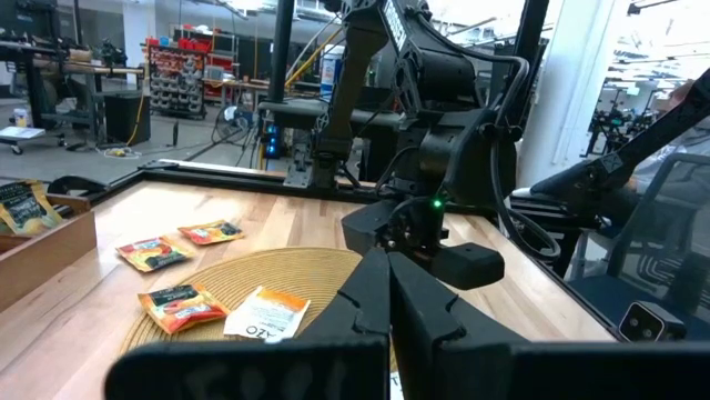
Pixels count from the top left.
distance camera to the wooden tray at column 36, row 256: 367 mm.
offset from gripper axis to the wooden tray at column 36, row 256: Left by 343 mm / down by 121 mm.
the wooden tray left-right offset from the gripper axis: Left by 343 mm.
